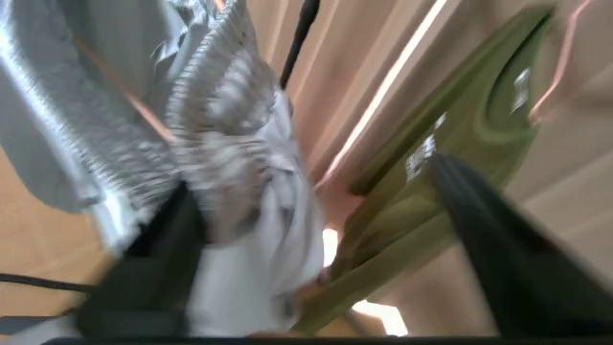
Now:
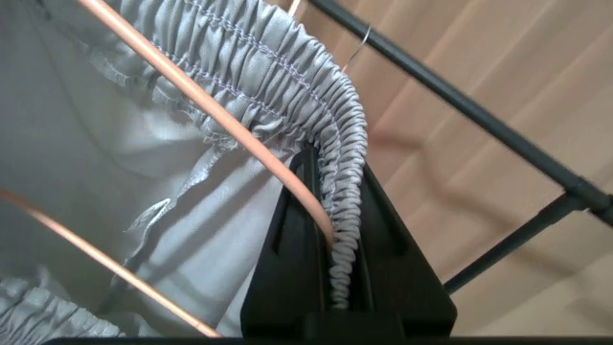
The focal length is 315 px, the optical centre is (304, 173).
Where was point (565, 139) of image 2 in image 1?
out of view
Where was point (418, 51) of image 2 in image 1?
out of view
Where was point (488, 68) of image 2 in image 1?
out of view
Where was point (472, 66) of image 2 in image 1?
out of view
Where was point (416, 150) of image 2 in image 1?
out of view
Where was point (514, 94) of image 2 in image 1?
out of view
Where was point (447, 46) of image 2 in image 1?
out of view
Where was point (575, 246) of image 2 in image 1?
out of view
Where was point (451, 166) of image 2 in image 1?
out of view
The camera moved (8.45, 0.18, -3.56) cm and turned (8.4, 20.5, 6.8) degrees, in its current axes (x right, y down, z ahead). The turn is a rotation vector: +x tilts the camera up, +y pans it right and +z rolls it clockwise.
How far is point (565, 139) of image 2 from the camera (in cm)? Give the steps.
Same point in image 1: out of view, so can't triangulate
Depth by eye: about 55.4 cm
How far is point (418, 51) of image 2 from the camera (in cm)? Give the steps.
Same point in image 1: out of view, so can't triangulate
Depth by eye: about 57.8 cm
